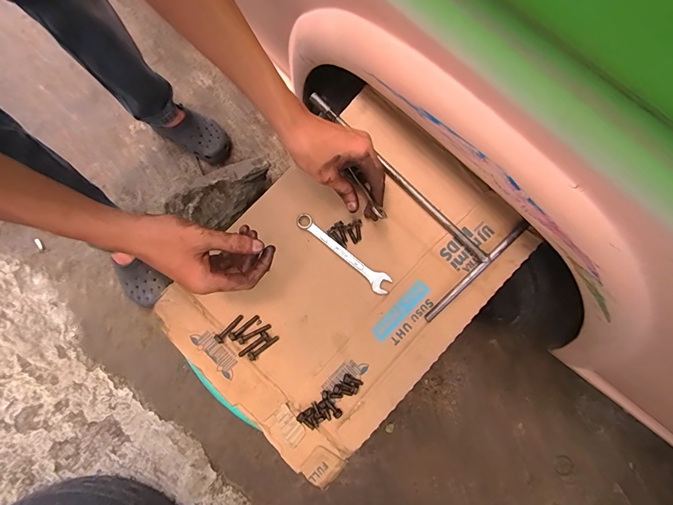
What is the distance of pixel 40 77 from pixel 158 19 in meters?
0.360

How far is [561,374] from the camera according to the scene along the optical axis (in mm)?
871

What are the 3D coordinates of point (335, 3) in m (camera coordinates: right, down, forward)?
(-0.001, -0.273, 0.401)

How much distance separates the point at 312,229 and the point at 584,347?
1.385 ft

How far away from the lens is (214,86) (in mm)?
1015

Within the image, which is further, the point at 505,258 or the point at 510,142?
the point at 505,258

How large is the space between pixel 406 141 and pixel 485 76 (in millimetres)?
144

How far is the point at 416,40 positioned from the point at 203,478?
94.6 centimetres

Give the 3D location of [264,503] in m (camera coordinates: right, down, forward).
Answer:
(-0.164, 0.569, 0.828)

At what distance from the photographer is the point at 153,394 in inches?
34.09

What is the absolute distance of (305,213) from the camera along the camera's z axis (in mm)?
456

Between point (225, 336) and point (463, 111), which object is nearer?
point (463, 111)

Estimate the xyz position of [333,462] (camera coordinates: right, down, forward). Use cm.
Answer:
(-0.3, 23.8, 41.3)

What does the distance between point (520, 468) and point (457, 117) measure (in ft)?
2.787

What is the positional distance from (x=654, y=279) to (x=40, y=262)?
1173 millimetres

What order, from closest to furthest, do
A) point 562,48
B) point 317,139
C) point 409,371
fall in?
point 562,48 → point 317,139 → point 409,371

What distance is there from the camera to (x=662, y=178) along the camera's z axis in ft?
0.880

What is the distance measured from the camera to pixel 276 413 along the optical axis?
41.9 cm

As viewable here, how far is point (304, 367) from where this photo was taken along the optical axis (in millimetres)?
430

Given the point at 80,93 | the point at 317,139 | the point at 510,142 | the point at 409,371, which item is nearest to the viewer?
the point at 510,142

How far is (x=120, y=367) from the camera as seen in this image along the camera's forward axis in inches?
34.22

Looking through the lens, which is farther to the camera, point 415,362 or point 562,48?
point 415,362

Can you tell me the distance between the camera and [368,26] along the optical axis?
368 mm
